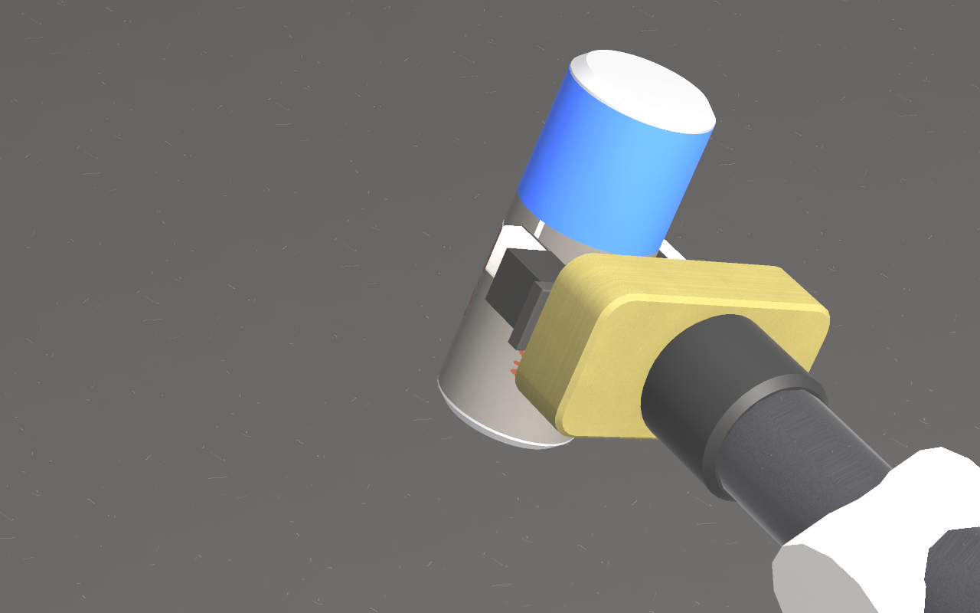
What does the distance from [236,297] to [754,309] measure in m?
1.34

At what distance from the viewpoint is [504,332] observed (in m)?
1.10

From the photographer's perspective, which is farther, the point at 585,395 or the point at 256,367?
the point at 256,367

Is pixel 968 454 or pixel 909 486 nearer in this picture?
pixel 909 486

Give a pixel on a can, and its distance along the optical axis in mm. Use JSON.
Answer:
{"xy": [579, 205], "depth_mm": 1078}

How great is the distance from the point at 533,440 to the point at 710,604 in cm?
110.9

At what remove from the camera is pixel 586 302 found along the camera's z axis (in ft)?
3.37

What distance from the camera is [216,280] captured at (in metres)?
2.38

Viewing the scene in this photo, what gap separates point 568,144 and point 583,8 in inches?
59.45

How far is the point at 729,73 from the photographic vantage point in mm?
2533

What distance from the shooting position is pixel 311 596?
2197mm

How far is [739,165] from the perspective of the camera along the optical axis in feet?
8.10

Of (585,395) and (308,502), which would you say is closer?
(585,395)

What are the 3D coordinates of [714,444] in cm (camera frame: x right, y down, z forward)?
(7.1, 4.4, 102.0)

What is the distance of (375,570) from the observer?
7.261ft

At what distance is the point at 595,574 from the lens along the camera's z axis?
2217mm

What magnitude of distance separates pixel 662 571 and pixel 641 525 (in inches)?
1.62

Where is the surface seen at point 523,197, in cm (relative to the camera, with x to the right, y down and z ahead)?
(1.1, -3.7, 109.5)
